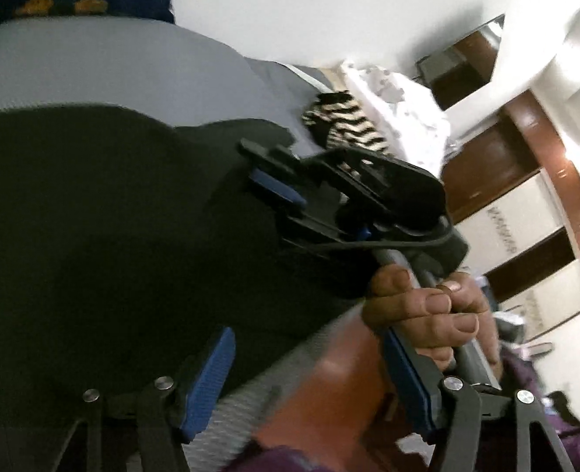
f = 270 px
- nearest pick (pixel <205, 213>, pixel <506, 116>): pixel <205, 213>
- range to pixel <435, 335>: 12.0 cm
- depth of pixel <103, 321>: 12.3 cm
- pixel <207, 174> depth estimate: 23.9 cm
- depth order pixel <86, 216> vs pixel <189, 85> - farther: pixel <189, 85>
